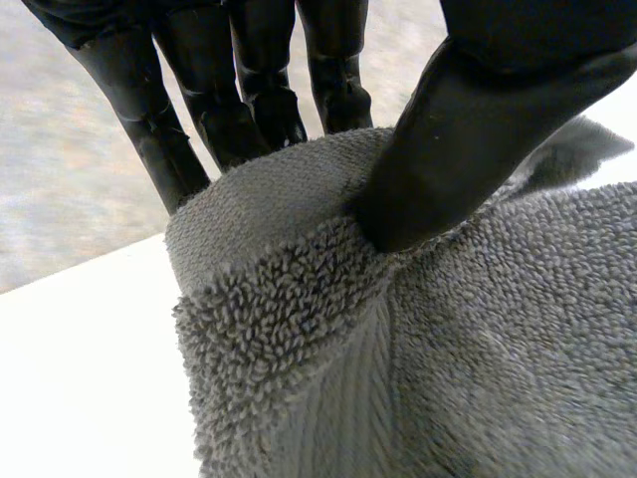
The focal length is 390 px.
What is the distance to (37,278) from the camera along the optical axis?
572 mm

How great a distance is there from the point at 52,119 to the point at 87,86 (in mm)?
65

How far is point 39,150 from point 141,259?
20.5 cm

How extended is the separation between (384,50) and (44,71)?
0.489 meters

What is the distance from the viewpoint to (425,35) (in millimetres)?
646

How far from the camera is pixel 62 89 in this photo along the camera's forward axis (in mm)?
513

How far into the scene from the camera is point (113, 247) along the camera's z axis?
0.592m

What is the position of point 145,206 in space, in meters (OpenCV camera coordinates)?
(-0.263, -0.054, 0.590)

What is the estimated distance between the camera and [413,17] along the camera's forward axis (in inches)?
24.84

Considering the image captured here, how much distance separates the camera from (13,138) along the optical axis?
0.513 meters

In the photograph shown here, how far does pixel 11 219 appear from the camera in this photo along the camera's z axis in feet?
1.771

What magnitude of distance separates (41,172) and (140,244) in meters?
0.160

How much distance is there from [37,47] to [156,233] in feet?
0.920

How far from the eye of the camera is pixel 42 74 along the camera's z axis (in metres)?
0.502

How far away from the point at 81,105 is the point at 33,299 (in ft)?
0.869

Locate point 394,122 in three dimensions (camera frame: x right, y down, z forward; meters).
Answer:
(0.131, -0.207, 0.678)

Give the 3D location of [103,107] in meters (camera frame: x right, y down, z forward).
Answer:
(-0.298, -0.186, 0.534)

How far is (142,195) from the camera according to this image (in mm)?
584
